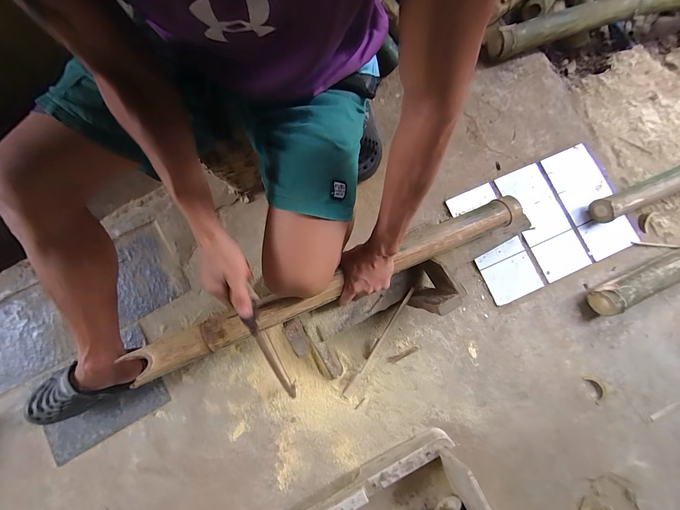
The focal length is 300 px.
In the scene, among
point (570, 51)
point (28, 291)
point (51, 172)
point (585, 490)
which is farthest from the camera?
point (570, 51)

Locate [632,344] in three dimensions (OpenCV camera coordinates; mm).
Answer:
(722, 222, 743)

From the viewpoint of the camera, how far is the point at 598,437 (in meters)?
0.686

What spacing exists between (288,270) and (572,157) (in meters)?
0.896

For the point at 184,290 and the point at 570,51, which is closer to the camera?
the point at 184,290

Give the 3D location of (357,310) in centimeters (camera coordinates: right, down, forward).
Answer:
(3.8, 12.2, 65.9)

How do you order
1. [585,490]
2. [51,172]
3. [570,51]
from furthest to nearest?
[570,51], [585,490], [51,172]

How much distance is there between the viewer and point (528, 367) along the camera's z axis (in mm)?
723

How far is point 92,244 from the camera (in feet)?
1.753

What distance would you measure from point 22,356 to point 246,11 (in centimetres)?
98.1

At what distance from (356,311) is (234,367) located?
1.118ft

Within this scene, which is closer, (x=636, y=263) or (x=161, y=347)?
(x=161, y=347)

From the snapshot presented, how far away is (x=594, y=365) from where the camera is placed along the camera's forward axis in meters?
0.724

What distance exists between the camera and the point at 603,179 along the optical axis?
825mm

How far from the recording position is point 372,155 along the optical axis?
0.752 meters

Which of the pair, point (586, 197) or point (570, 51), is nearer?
point (586, 197)

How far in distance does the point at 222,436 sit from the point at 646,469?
95.2 centimetres

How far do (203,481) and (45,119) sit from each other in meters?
0.770

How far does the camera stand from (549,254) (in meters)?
0.779

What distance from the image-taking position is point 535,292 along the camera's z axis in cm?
76.9

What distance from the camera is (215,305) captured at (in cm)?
77.1

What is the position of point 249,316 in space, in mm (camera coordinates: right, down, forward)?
(-132, 90, 439)

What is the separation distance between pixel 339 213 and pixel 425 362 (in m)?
0.466
